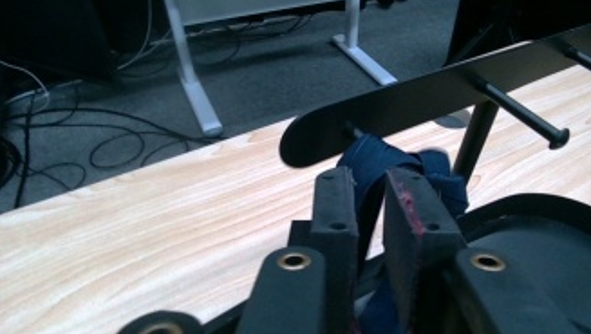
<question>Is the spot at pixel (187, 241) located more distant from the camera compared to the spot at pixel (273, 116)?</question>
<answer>No.</answer>
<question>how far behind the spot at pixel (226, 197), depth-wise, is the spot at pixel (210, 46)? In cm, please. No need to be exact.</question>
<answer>153</answer>
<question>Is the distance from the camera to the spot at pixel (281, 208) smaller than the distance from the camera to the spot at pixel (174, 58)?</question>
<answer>Yes.</answer>
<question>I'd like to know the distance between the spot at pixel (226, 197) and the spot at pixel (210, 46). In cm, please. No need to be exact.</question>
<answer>167</answer>
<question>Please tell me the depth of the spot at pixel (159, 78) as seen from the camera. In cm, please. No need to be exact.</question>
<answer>170</answer>
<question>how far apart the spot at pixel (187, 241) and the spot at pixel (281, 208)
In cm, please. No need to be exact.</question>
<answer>8</answer>
